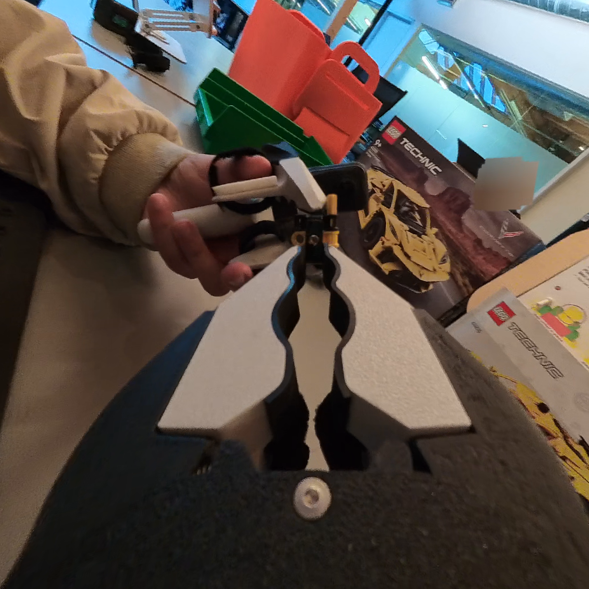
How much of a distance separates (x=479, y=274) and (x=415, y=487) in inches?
20.44

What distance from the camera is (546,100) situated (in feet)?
11.630

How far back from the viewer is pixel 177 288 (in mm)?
327

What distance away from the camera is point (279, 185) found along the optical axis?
0.176 metres

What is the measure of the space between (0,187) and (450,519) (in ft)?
1.149

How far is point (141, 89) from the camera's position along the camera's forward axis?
0.606m

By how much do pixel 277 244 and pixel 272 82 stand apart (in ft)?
2.515

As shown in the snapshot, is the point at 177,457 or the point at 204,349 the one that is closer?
the point at 177,457

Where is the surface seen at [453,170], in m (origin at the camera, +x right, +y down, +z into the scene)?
(0.284, -0.222, 0.526)

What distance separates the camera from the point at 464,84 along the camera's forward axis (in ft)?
14.383

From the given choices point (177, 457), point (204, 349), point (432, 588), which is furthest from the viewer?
point (204, 349)

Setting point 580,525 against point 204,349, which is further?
point 204,349

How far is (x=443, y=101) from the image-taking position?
4.534m

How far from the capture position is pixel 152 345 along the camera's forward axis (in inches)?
10.58

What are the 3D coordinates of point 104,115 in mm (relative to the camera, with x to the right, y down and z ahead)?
(-153, -146, 261)

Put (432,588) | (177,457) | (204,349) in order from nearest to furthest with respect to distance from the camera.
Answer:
1. (432,588)
2. (177,457)
3. (204,349)

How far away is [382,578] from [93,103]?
0.343 meters

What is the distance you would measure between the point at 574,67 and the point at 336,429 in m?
5.015

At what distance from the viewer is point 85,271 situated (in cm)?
27.9

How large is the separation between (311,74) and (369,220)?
411mm

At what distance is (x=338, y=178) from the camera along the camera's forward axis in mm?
286

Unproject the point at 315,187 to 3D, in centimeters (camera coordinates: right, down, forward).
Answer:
(1.2, -5.8, 16.5)

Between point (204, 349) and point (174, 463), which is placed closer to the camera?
point (174, 463)
